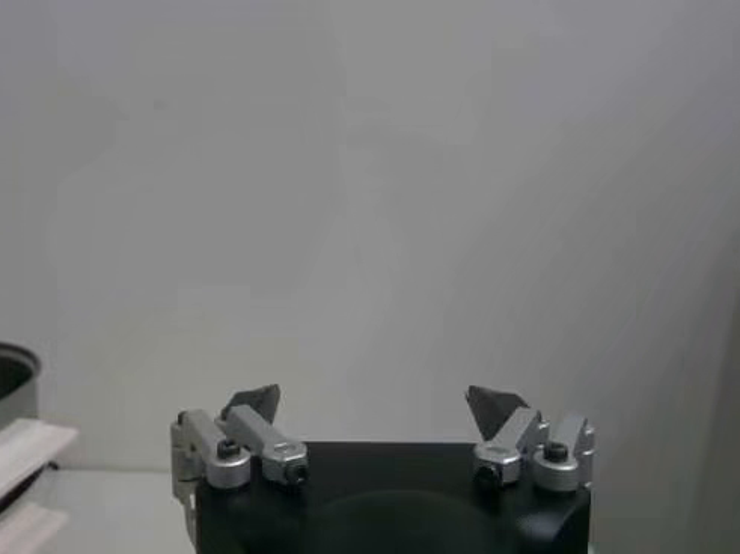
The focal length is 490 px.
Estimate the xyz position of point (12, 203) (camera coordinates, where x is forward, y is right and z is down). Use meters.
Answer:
(0.584, -0.438, -0.089)

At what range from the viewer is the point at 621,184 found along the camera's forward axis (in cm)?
56.8

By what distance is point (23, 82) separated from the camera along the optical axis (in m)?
0.565

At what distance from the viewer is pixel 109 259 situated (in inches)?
23.35

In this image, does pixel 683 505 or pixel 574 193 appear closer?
pixel 574 193

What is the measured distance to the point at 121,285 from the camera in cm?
59.8

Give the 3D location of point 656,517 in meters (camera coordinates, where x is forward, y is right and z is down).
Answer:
(0.639, 0.366, 0.308)

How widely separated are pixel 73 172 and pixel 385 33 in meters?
0.402

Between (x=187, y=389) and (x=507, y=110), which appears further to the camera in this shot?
(x=187, y=389)

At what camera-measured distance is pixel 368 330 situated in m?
0.602

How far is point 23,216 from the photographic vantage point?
0.586 m

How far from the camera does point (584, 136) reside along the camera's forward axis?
22.04 inches

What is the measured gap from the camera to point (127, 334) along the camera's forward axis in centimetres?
60.6

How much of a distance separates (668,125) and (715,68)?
0.240 feet

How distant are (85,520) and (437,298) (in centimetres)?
47.5

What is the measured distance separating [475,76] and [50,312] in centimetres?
58.7

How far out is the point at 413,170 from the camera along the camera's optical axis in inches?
22.43

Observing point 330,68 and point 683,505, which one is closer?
point 330,68

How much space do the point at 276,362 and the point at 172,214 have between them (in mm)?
219

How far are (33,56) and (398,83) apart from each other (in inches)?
16.86

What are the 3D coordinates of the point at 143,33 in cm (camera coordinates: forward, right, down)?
(55.5, -26.0, -27.9)
